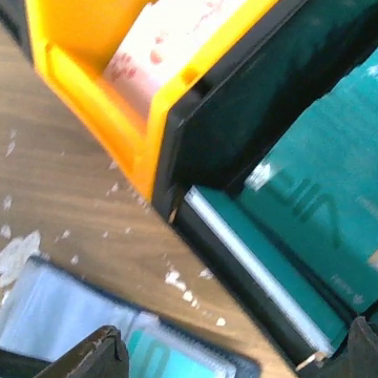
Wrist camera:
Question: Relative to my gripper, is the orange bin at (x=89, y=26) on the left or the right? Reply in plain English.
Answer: With the gripper as reference, the orange bin at (x=89, y=26) sits to the left.

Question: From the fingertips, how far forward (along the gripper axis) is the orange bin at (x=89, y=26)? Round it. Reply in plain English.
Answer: Measured along the approach axis, the fingertips are short of the orange bin at (x=89, y=26) by 7 inches.

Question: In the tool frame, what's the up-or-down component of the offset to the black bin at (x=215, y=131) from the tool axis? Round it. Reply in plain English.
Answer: The up/down move of the end effector in its own frame that lines it up with the black bin at (x=215, y=131) is 1 inch up.

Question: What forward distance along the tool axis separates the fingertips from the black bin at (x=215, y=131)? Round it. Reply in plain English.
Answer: In the pointing direction, the distance still to close between the jaws and the black bin at (x=215, y=131) is 4 inches.

